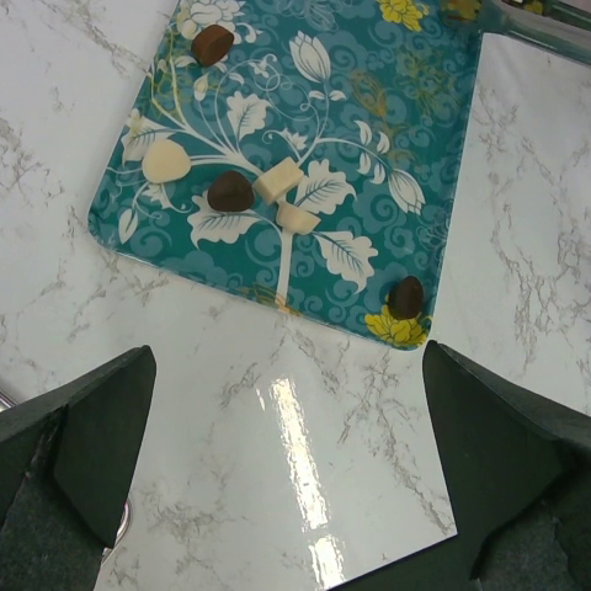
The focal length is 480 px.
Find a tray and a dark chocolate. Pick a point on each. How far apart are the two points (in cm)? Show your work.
Tray: pixel (353, 89), depth ≈ 41.8 cm
Dark chocolate: pixel (230, 193), depth ≈ 34.2 cm
Difference across the image ≈ 14.5 cm
Depth difference = 41.8 − 34.2 = 7.6 cm
Distance = √(difference across the image² + depth difference²) = √(14.5² + 7.6²) = 16.4 cm
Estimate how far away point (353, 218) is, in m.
0.392
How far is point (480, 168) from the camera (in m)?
0.450
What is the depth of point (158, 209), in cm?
34.5
